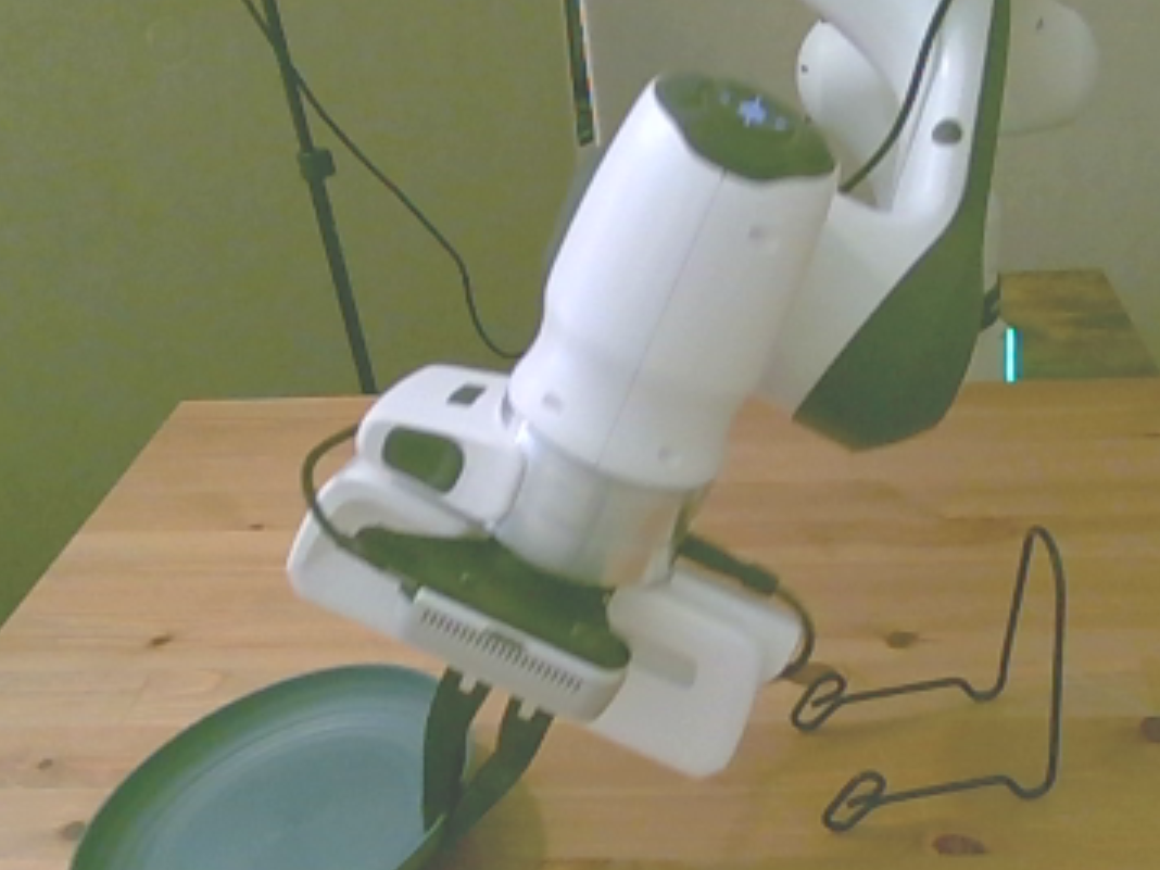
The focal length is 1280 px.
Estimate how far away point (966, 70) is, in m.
0.578
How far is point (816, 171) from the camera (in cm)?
43.4
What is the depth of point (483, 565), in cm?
50.9
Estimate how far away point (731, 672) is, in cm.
50.6
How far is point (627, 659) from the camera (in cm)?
51.4
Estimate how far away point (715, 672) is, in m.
0.507
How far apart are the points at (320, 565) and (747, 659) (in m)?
0.178
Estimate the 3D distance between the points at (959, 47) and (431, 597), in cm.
33.8
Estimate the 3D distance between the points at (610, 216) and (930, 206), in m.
0.179
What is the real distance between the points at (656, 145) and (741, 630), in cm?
19.0
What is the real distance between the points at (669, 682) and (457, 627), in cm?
8.9
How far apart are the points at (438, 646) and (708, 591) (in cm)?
11.5
